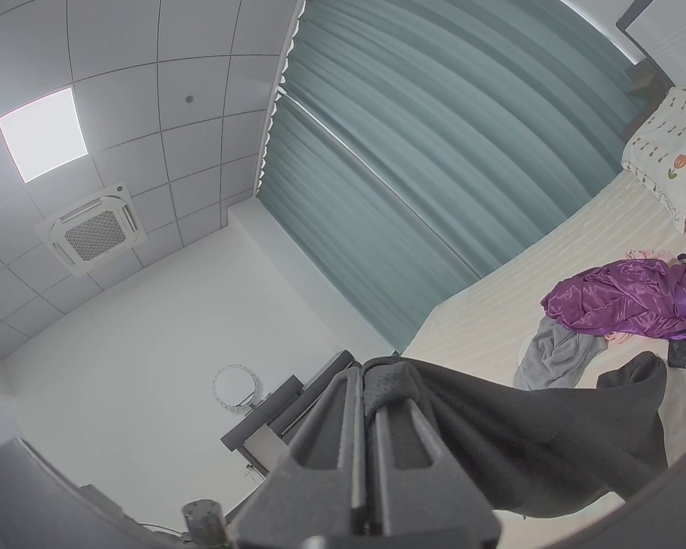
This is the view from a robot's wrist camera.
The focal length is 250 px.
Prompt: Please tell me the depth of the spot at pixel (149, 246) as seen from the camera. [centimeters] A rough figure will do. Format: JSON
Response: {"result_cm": 259}

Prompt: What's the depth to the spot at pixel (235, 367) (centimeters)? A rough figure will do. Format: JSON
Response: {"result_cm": 272}

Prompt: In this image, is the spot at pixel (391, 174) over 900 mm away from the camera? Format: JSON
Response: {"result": true}

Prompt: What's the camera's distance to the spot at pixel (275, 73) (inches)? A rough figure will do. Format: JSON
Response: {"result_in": 76}

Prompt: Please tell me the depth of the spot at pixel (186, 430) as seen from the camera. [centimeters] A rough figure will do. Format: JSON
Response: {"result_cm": 228}

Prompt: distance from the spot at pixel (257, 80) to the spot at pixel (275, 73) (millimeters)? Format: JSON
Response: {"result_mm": 205}

